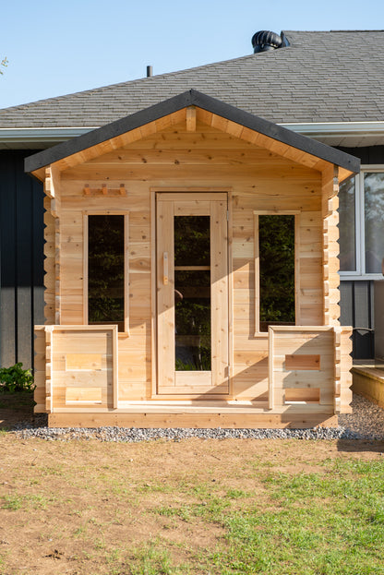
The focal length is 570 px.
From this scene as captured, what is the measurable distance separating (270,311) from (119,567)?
3583 millimetres

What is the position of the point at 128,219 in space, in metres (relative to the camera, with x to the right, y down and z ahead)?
(-0.65, -0.71, 5.95)

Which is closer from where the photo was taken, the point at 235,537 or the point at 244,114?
the point at 235,537

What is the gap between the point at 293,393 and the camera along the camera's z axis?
251 inches

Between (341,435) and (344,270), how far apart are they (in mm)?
3028

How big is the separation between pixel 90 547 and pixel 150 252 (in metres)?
3.40

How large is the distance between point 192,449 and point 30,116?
5.22 m

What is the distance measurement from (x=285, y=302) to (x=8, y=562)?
385cm

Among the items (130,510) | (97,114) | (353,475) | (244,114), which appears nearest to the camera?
(130,510)

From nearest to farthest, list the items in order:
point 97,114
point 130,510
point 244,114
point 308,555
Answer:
1. point 308,555
2. point 130,510
3. point 244,114
4. point 97,114

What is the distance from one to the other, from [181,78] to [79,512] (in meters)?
7.38

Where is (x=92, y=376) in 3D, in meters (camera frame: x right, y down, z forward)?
(-0.92, 0.83, 5.36)

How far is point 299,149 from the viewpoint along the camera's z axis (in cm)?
526

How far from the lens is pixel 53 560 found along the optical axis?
284 centimetres

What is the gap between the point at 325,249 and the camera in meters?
5.74

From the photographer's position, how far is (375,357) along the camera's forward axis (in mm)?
6906

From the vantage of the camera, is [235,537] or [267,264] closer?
[235,537]

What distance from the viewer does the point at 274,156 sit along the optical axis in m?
5.94

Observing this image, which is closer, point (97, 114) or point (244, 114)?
point (244, 114)

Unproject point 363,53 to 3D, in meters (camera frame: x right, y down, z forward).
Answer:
(2.96, -4.05, 9.93)

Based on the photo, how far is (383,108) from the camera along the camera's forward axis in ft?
24.9

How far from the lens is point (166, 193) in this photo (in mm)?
5949

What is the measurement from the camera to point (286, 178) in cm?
594
